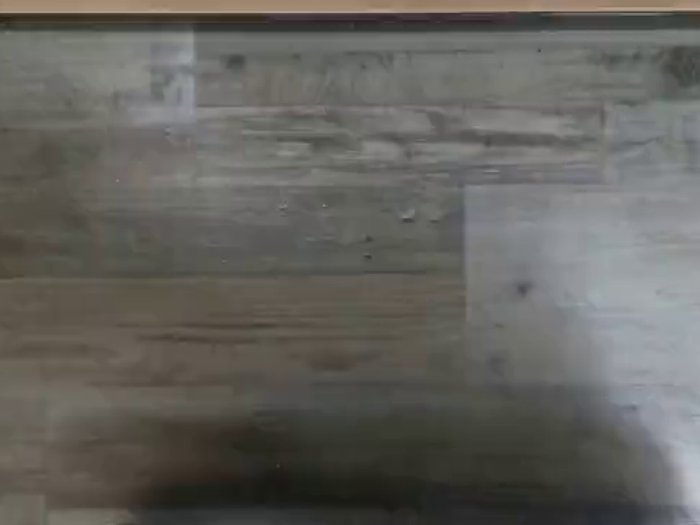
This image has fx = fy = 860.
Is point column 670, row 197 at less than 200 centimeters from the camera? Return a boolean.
true
